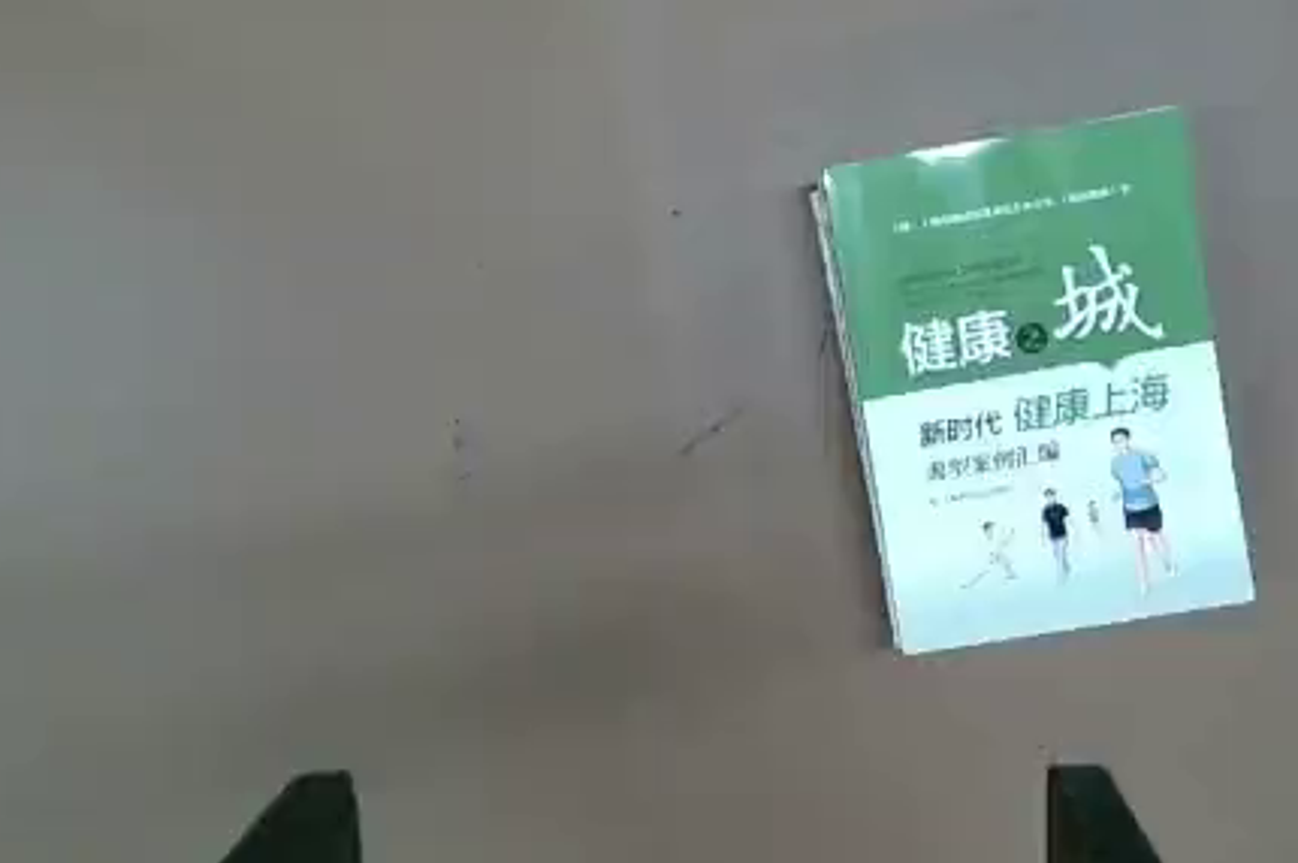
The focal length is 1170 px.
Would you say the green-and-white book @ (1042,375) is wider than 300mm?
No
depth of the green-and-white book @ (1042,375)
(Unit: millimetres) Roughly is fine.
Close to 561mm.
